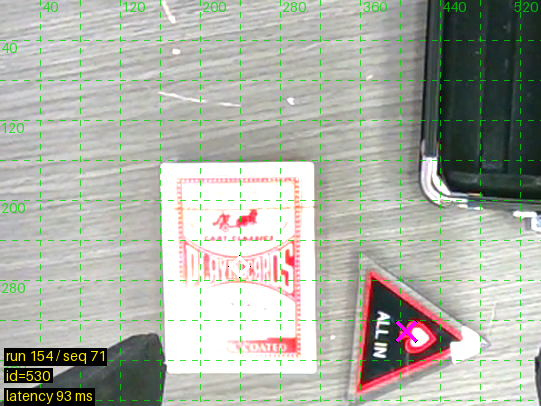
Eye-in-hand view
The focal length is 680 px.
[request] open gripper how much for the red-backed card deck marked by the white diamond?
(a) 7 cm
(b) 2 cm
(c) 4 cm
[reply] (a)
